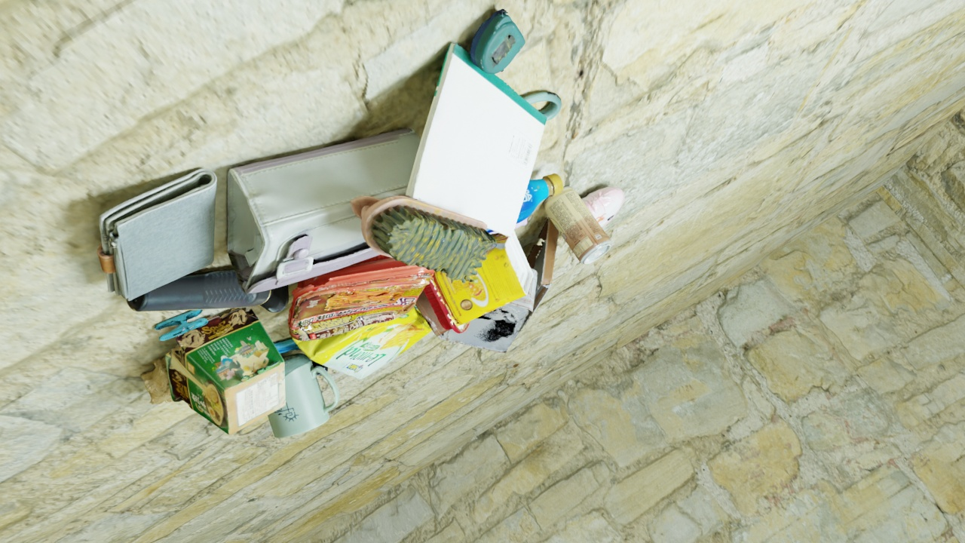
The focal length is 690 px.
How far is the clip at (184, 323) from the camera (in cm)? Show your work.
Endpoints: (159, 338), (207, 319)
Actual span ≈ 6.0 cm
Apparent span = sqrt((207 - 159)^2 + (338 - 319)^2) = 52 px
Depth = focal length * actual span / apparent span = 690 * 6.0 / 52 = 79.6 cm
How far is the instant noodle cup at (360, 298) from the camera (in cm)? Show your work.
Endpoints: (288, 319), (433, 272)
Actual span ≈ 18.6 cm
Apparent span = sqrt((433 - 288)^2 + (319 - 272)^2) = 152 px
Depth = focal length * actual span / apparent span = 690 * 18.6 / 152 = 84.4 cm
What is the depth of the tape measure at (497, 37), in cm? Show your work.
Endpoints: (474, 64), (515, 23)
Actual span ≈ 5.5 cm
Apparent span = sqrt((515 - 474)^2 + (64 - 23)^2) = 58 px
Depth = focal length * actual span / apparent span = 690 * 5.5 / 58 = 65.4 cm
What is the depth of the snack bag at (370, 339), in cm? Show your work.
Endpoints: (310, 359), (430, 326)
Actual span ≈ 18.9 cm
Apparent span = sqrt((430 - 310)^2 + (359 - 326)^2) = 124 px
Depth = focal length * actual span / apparent span = 690 * 18.9 / 124 = 105.2 cm
